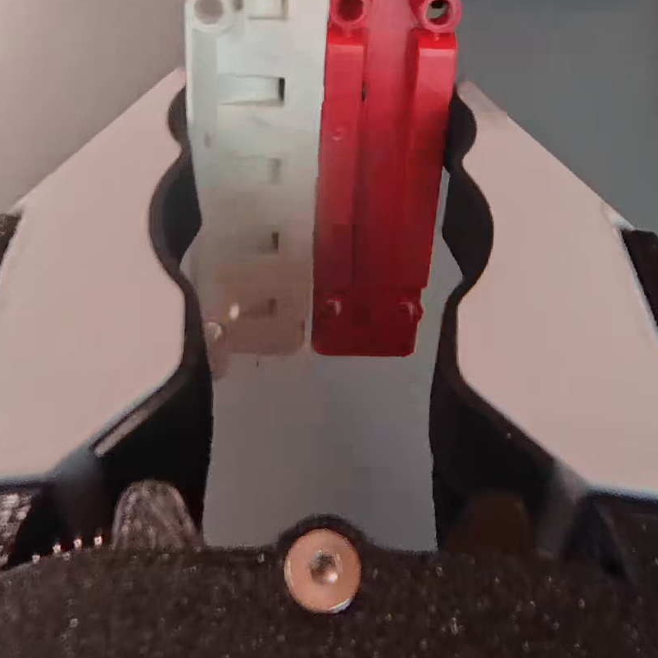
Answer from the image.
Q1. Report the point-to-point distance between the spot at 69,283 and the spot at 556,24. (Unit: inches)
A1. 9.3

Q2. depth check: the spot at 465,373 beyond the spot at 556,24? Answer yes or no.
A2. No.

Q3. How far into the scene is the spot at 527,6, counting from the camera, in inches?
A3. 9.6

